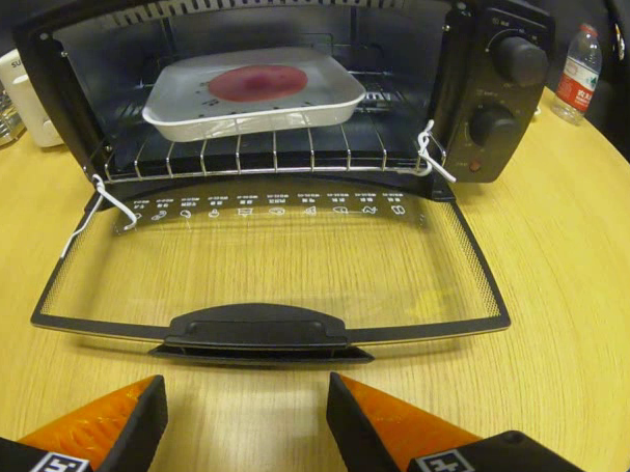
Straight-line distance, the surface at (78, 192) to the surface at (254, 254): 18 cm.
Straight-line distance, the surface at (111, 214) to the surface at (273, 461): 22 cm.
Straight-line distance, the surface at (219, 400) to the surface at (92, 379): 8 cm.
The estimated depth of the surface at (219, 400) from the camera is 14 cm.
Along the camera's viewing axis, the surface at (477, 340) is 16 cm out.
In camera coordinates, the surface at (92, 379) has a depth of 14 cm.
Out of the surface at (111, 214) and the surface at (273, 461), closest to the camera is the surface at (273, 461).
